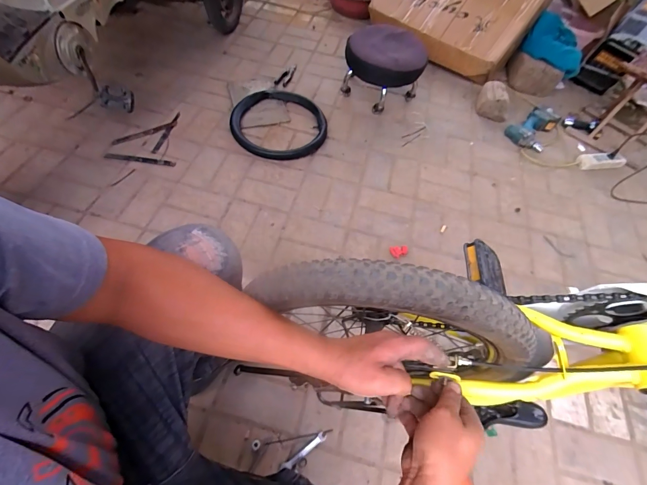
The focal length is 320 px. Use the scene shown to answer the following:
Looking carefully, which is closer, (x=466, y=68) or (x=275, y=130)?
(x=275, y=130)

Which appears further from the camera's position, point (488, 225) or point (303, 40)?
point (303, 40)

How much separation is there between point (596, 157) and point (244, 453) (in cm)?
156.8

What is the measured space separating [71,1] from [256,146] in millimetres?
669

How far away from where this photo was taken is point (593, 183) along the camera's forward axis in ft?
3.86

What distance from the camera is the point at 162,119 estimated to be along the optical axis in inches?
48.41

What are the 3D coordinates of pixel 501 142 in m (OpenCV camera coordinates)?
(0.725, -0.406, 1.292)

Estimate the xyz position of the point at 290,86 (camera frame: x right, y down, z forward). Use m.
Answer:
(-0.144, -0.680, 1.378)

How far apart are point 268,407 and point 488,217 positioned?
35.25 inches

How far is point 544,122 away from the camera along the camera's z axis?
1.32 meters

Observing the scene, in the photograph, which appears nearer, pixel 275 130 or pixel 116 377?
pixel 116 377

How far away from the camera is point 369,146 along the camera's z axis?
1220mm

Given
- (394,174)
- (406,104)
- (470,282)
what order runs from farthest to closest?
1. (406,104)
2. (394,174)
3. (470,282)

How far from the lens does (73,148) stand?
1092mm

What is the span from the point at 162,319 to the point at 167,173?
896 millimetres

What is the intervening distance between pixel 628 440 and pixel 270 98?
1513 millimetres

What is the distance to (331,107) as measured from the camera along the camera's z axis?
1.33m

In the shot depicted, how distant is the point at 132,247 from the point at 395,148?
1.10m

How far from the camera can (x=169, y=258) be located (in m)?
0.33

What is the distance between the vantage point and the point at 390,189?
112.0 centimetres

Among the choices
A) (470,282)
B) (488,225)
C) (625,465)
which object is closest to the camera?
(470,282)

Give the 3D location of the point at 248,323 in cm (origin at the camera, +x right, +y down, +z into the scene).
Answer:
(-7.7, 8.3, 32.5)

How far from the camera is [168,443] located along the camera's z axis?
1.268ft
